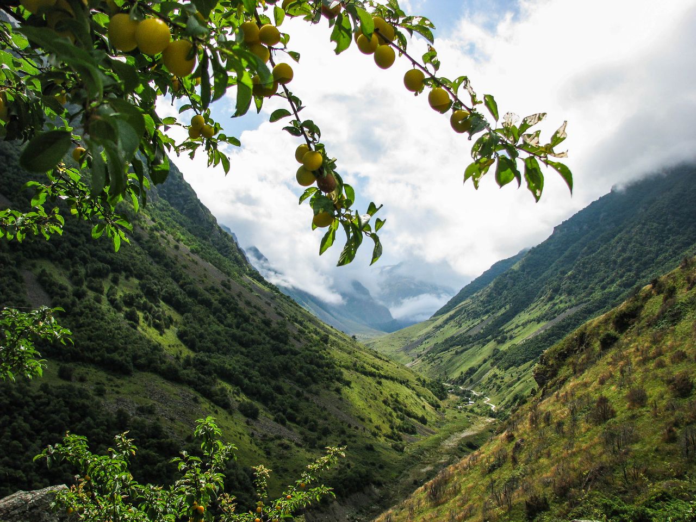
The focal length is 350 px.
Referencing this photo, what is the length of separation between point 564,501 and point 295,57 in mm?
15308

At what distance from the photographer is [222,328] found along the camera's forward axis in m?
79.1

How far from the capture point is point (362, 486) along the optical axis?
4144 centimetres

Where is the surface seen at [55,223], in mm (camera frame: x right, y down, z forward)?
(-3750, -485, 4539)

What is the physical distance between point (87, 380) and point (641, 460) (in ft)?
153

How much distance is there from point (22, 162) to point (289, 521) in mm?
15114

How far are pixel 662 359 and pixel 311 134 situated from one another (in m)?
23.1

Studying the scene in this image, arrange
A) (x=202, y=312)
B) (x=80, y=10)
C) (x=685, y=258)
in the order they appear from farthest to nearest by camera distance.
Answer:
(x=202, y=312) > (x=685, y=258) > (x=80, y=10)

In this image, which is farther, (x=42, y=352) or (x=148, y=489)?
(x=42, y=352)

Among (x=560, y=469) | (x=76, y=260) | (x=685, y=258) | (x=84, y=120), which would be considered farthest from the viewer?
(x=76, y=260)

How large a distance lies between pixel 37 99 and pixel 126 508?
5.92m

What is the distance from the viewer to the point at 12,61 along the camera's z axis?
2.38 meters

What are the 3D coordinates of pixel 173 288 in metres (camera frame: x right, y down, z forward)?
(-38.26, 6.01, 77.44)

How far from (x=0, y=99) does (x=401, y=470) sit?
5866 cm

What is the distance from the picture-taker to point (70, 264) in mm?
57219

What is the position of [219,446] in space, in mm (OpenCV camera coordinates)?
(-2198, 3188, 6074)

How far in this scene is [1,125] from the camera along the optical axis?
2.07 metres

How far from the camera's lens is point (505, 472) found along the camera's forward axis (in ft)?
56.5

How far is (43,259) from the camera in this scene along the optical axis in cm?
5531

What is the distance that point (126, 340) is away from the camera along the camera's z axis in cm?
5022

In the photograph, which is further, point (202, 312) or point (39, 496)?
point (202, 312)

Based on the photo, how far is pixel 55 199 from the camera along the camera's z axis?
146 inches
